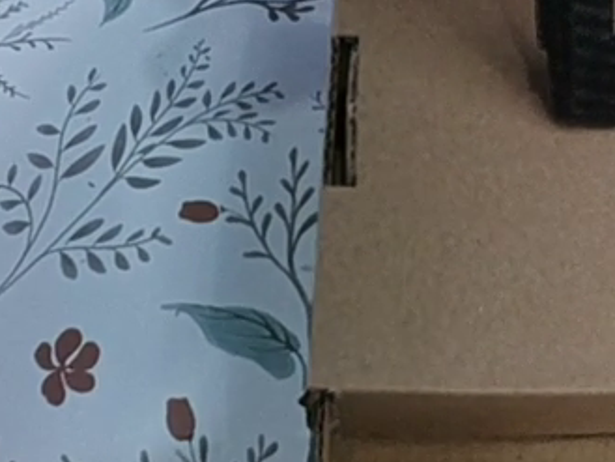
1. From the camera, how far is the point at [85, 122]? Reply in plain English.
I'd say 16.3 centimeters.
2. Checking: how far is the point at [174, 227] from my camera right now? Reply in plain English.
15.0 centimeters, roughly.
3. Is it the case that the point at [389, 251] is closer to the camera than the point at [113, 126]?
yes
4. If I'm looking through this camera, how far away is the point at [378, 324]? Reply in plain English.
That's 8.9 centimeters.
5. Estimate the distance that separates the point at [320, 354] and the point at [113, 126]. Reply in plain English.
About 10.1 centimeters.
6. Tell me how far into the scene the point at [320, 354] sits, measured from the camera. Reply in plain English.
Approximately 8.8 centimeters.
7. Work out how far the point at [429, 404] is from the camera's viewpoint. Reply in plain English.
I'd estimate 9.2 centimeters.
